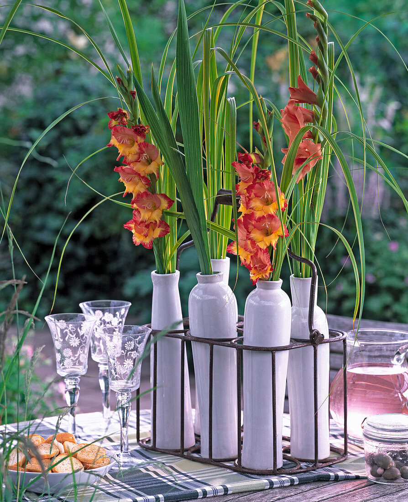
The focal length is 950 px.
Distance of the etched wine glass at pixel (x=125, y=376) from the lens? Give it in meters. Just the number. 1.23
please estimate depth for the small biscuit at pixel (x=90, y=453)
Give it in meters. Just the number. 1.21
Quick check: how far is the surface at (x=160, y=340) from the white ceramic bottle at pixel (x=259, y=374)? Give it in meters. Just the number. 0.18
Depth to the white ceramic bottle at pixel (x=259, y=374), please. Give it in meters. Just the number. 1.20
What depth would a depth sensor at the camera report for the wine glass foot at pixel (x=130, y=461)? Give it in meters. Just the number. 1.26
